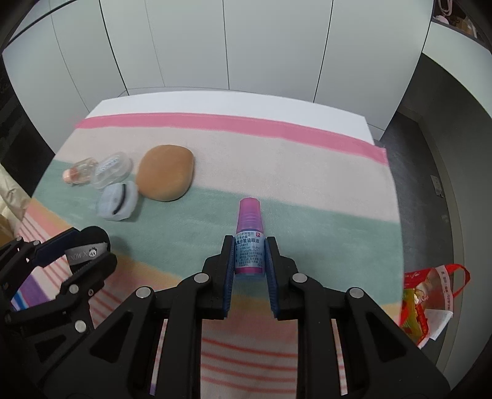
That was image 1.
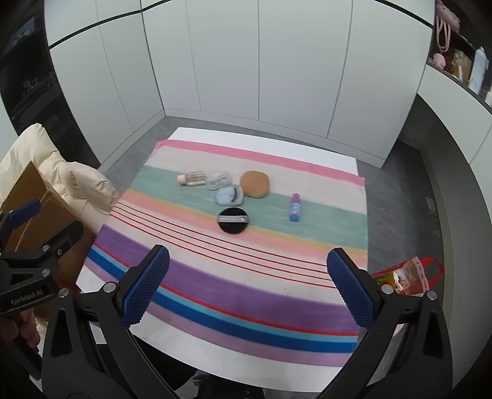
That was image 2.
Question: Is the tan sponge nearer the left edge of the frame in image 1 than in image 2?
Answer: yes

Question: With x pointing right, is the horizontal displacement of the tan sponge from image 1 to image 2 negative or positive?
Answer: positive

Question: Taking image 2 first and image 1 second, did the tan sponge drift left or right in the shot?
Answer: left

